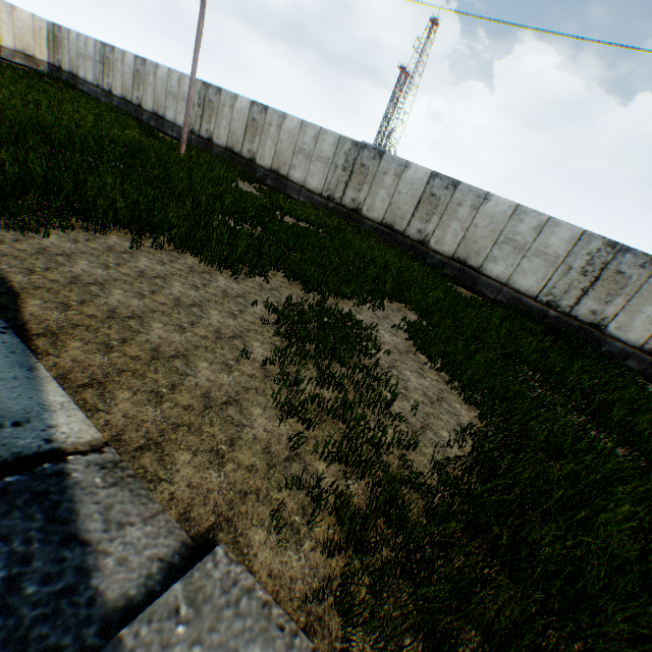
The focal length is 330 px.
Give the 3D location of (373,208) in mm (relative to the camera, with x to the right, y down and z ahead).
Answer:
(2264, -5623, 15578)

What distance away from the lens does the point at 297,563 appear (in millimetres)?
2666

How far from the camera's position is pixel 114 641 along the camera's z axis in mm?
1709

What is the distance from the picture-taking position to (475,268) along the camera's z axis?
13.9 m

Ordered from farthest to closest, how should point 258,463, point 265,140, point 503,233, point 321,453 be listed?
1. point 265,140
2. point 503,233
3. point 321,453
4. point 258,463

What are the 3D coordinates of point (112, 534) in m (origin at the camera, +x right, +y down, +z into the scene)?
(-1.50, 1.46, 2.29)

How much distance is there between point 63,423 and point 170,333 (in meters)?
1.84

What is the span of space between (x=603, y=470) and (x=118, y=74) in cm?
3266

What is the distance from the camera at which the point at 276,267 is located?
796cm

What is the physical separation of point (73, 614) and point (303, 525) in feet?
5.45

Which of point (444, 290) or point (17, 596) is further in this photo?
point (444, 290)

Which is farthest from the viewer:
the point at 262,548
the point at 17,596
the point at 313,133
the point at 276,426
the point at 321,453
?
the point at 313,133

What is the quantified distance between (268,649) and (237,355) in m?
3.26

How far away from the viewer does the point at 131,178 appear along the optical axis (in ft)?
31.7

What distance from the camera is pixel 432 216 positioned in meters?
14.3

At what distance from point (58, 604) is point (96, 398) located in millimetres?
1873

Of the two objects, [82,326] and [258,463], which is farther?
[82,326]

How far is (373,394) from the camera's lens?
5066mm

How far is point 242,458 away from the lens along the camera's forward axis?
3.30 meters

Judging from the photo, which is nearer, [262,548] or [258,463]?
[262,548]

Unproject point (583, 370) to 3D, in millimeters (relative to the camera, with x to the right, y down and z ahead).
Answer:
(6954, 1198, 8812)

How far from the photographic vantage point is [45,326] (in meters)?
3.86

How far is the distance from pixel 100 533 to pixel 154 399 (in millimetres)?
1456
